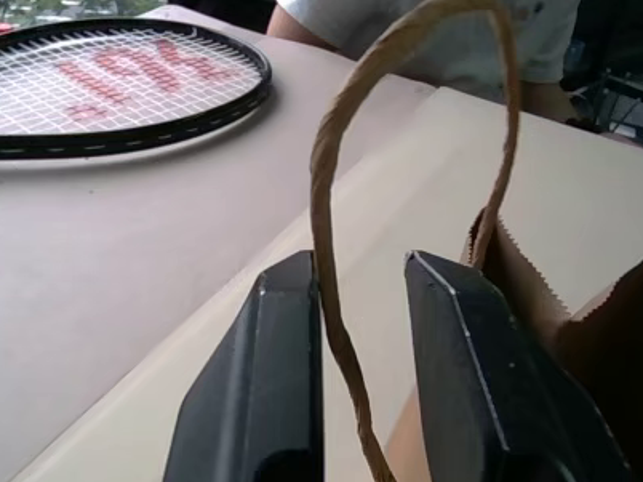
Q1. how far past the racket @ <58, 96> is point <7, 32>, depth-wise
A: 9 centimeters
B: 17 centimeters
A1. A

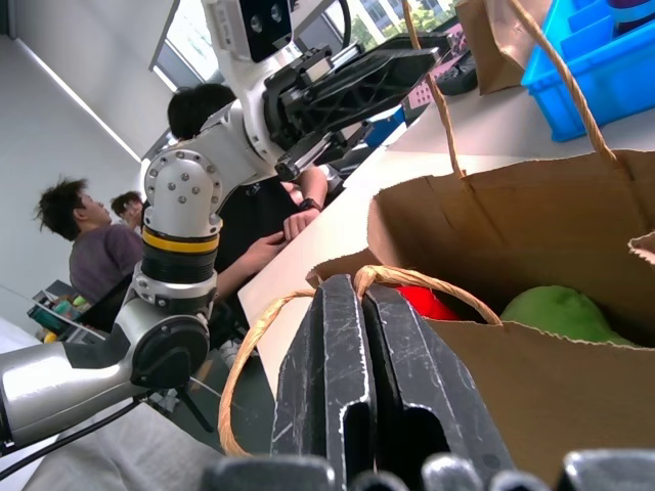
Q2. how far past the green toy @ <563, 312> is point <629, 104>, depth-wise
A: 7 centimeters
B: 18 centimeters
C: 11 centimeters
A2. B

